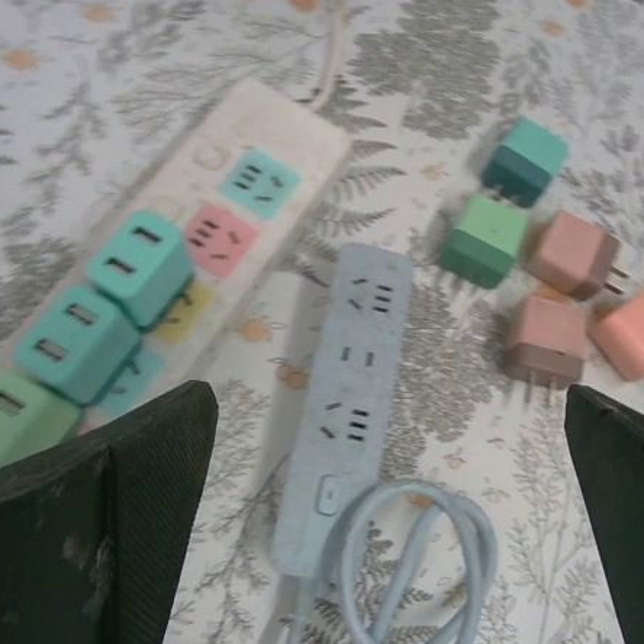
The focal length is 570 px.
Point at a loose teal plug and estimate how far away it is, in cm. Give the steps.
Pixel: (527, 160)
Endpoints: (497, 147), (552, 179)
Span in the image = sqrt((552 - 497)**2 + (179 - 147)**2) = 64 px
Real span ~ 4.1 cm
Distance from the camera = focal length * real span / span in the image = 570 * 4.1 / 64 = 36.5 cm
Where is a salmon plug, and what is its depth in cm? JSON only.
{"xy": [638, 332], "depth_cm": 33.5}
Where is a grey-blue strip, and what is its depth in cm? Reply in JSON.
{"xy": [345, 387], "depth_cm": 29.1}
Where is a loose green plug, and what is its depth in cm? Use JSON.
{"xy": [483, 240], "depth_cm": 33.5}
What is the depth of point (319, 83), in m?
0.381
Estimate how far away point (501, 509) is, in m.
0.314
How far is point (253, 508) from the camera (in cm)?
29.1
